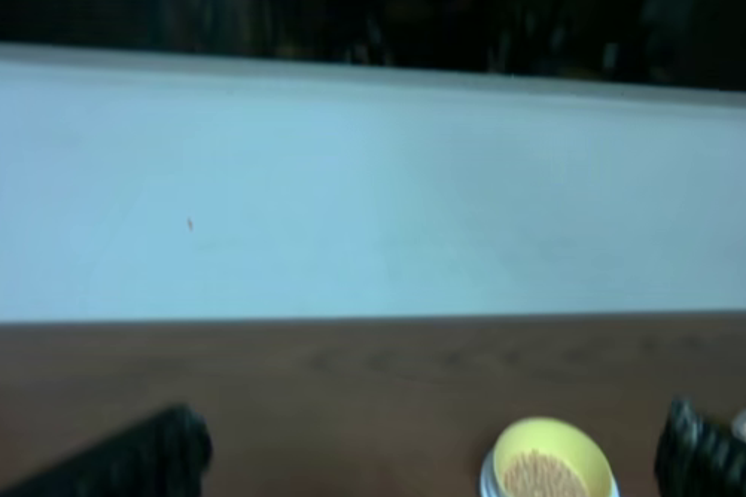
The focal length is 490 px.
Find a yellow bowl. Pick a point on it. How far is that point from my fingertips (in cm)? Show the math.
Where the fingertips would meet: at (431, 435), depth ≈ 9.5 cm
Yellow bowl: at (544, 435), depth ≈ 52.8 cm
Ahead = object depth − fingertip depth = 52.8 − 9.5 = 43.3 cm
Right of the fingertips ≈ 11.8 cm
Down from the fingertips ≈ 15.4 cm
Straight-line distance = √(ahead² + right² + down²) = √(43.3² + 11.8² + 15.4²) = 47.4 cm
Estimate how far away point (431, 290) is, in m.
0.77
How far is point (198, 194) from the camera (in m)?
0.64
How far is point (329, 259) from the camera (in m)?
0.72
